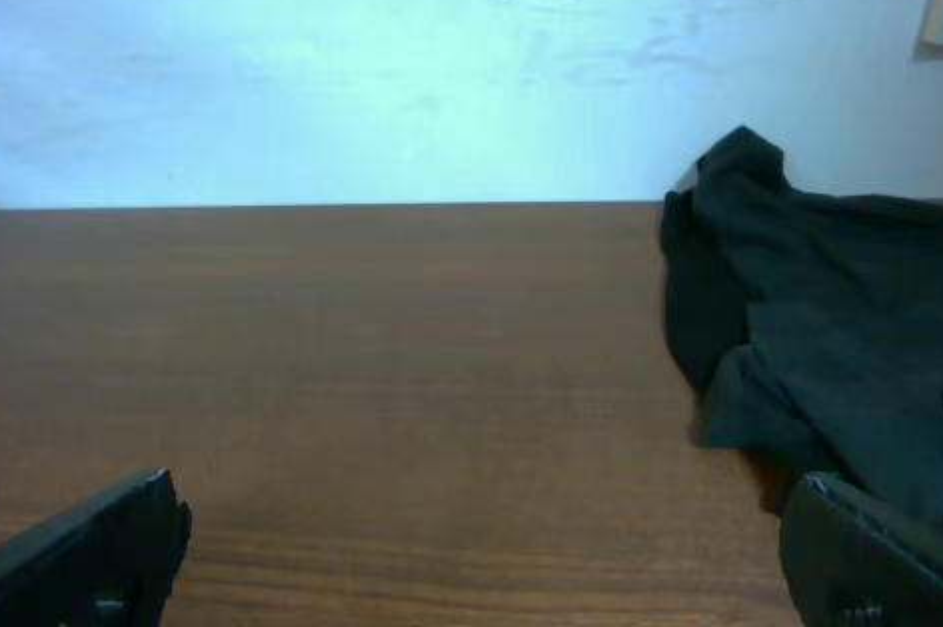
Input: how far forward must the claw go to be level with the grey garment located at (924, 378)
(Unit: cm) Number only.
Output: 20.5
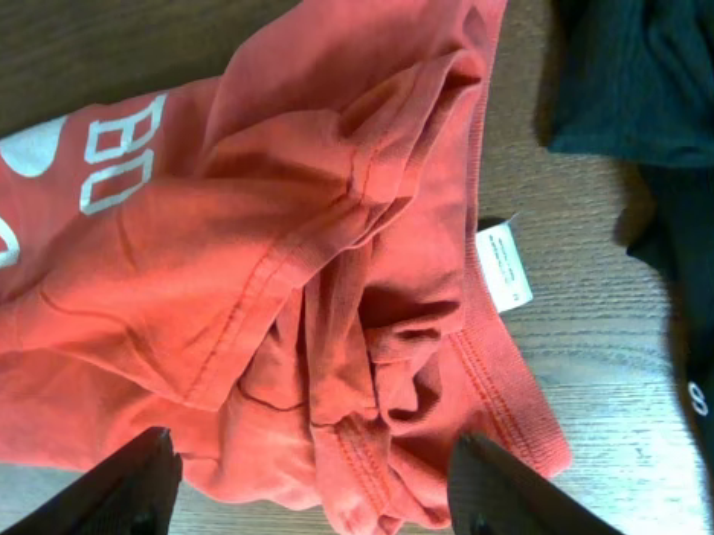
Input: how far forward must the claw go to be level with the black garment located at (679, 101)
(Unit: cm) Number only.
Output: 8.8
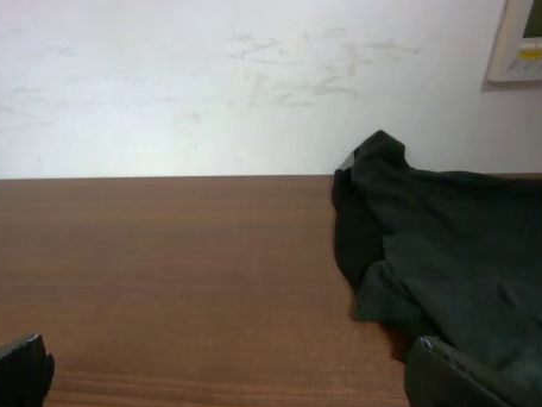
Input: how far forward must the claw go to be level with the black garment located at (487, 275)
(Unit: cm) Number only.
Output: 21.4
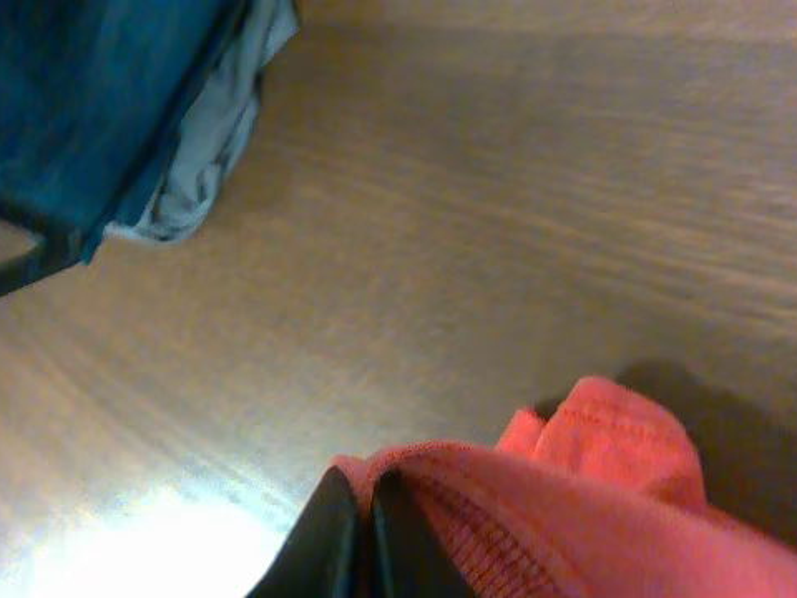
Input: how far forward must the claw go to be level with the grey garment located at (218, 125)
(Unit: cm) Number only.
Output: 23.9
